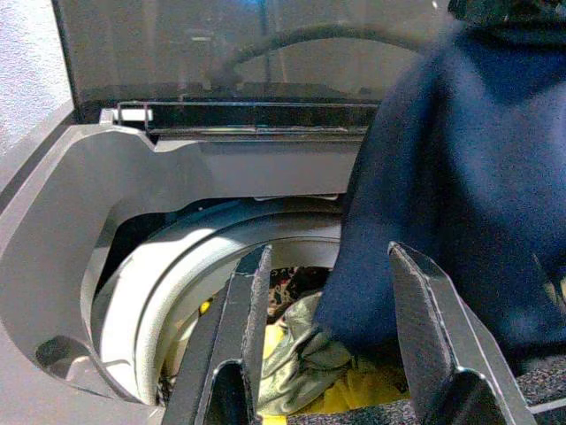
Depth reading at point 462,348 (cm)?
6.8

Distance from camera: which is greater, point 479,397 or point 45,119?
point 45,119

What's farther from the viewpoint: point 121,170 or point 186,282?
point 186,282

Point 105,382 — depth (cm)?
17.2

Depth to point 321,92, please. (Unit: cm)
35.9

How much is the distance from point 186,282 to point 105,382 (cm)?
21.6

